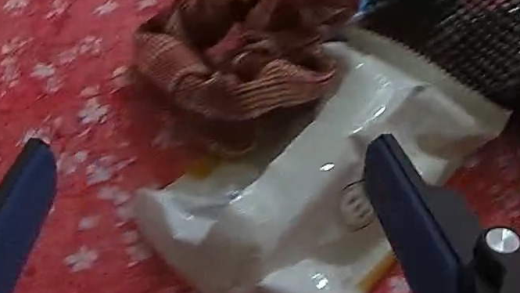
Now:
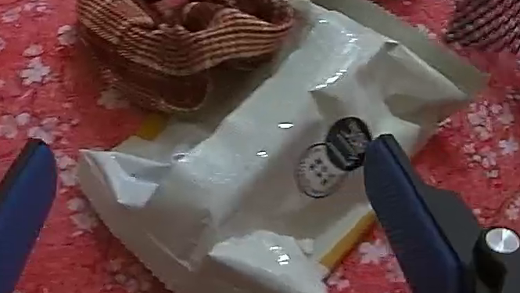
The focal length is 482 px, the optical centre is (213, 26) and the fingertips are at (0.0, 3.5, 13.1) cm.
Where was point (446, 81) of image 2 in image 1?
[471, 119]
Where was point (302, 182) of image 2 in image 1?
[340, 216]
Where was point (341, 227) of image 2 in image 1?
[375, 254]
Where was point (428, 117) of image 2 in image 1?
[454, 152]
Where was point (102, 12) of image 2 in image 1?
[159, 59]
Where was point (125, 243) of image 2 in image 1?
[179, 274]
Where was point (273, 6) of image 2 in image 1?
[316, 58]
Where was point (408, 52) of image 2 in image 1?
[437, 92]
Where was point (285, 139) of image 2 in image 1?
[326, 179]
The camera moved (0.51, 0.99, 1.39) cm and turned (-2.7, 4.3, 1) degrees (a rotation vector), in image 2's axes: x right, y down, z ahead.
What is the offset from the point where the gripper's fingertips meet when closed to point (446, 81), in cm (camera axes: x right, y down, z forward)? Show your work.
Match in image 1: (471, 119)
Lens distortion: too large to triangulate
Depth ≈ 16.5 cm
Right of the camera ≈ 8.7 cm
Down from the camera ≈ 2.1 cm
Offset = (right, down, depth) - fingertips = (8.7, 2.1, 16.5) - (0.0, 3.5, 13.1) = (8.7, -1.4, 3.4) cm
Would the fingertips close on that exact spot? no
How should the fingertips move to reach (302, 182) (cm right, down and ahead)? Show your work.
Match in image 1: (340, 216)
Lens distortion: too large to triangulate
Depth ≈ 13.9 cm
Right of the camera ≈ 2.7 cm
Down from the camera ≈ 4.7 cm
Offset = (right, down, depth) - fingertips = (2.7, 4.7, 13.9) - (0.0, 3.5, 13.1) = (2.7, 1.2, 0.8) cm
Would the fingertips close on that exact spot? maybe
